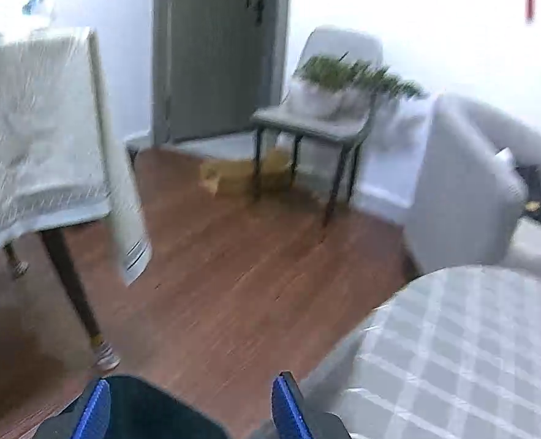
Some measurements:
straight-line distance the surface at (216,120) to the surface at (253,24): 80 cm.
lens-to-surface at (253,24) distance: 252 cm.
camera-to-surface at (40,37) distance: 39 cm.
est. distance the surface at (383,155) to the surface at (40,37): 154 cm.
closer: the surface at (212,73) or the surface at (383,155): The surface at (383,155).
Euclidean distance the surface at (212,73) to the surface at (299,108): 128 cm.
